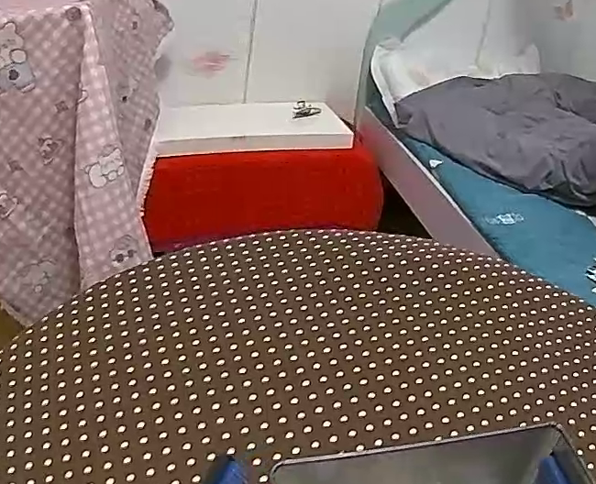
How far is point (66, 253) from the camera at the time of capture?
41.37 inches

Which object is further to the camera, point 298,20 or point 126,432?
point 298,20

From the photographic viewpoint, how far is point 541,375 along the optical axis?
0.366 meters

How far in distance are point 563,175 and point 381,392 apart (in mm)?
1075

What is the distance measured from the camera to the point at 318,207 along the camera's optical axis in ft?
5.365

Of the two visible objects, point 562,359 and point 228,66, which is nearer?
point 562,359

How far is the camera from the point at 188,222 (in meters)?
1.549

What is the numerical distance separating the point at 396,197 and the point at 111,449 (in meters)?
1.530

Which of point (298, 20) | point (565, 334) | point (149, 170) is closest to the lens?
point (565, 334)

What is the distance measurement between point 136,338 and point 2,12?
0.835 meters

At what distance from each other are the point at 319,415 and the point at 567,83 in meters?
1.602

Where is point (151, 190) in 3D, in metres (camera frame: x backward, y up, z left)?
(-1.472, 0.143, 0.390)

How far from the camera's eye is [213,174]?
4.924 ft

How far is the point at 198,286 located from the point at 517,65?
1.814 meters

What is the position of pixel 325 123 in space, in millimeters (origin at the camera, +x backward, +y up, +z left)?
(-1659, 353, -73)

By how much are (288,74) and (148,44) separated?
1.755 feet

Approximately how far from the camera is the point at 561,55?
6.178 ft

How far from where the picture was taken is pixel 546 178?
49.12 inches

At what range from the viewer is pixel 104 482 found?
0.275 metres

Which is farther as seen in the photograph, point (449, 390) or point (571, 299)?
point (571, 299)

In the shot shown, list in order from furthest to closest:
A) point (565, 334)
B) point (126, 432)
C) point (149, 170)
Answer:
point (149, 170), point (565, 334), point (126, 432)

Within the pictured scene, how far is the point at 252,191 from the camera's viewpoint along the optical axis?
5.102 ft

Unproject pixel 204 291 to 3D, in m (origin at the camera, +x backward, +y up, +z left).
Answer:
(-0.424, -0.036, 0.071)
